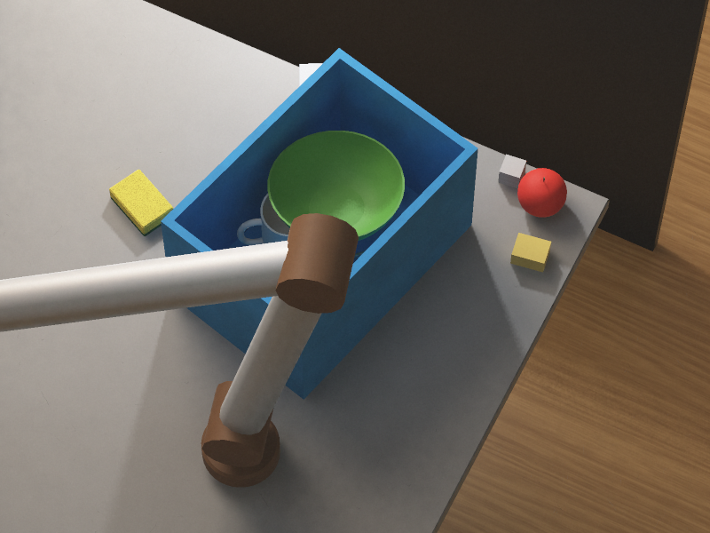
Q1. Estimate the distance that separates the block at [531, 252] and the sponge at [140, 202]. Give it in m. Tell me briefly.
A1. About 0.58 metres.

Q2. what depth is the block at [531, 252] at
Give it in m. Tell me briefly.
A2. It's roughly 3.83 metres from the lens.

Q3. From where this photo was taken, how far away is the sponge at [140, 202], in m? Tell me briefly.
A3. It's roughly 3.87 metres from the lens.

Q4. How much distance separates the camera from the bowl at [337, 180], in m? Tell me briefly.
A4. 3.80 metres from the camera.

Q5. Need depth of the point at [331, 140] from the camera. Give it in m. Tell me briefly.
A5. About 3.79 metres from the camera.

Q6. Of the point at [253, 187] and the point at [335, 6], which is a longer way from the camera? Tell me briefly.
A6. The point at [335, 6].

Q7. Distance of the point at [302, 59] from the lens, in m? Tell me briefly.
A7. Looks like 4.62 metres.

